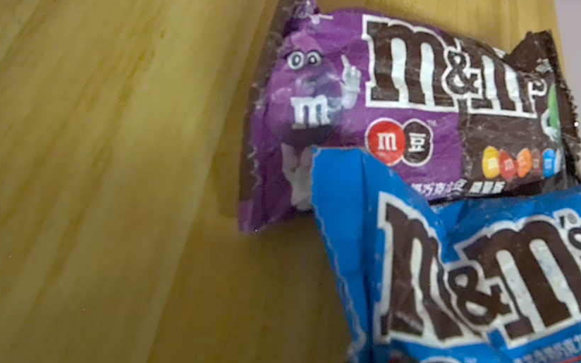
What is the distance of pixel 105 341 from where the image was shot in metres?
0.095

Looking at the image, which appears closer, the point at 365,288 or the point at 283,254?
the point at 365,288

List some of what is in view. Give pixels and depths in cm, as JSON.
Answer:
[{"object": "purple packet", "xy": [379, 93], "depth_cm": 11.6}]

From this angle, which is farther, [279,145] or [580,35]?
[580,35]

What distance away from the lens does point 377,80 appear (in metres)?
0.116

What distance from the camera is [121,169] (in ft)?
0.344

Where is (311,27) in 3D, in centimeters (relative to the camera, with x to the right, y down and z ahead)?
(0.5, -3.5, 11.1)

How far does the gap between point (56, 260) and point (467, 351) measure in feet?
0.249

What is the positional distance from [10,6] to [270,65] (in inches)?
2.12

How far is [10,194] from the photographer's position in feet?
0.316

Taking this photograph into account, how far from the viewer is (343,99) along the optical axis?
0.370ft

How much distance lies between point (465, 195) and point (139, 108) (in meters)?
0.088

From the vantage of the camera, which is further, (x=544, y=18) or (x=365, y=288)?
(x=544, y=18)

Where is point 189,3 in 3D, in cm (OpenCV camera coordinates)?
(-2.5, -4.4, 12.5)

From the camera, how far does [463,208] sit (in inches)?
4.85

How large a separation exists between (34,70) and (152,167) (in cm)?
2.9

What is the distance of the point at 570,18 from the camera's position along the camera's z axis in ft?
1.023

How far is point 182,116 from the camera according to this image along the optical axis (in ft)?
0.374
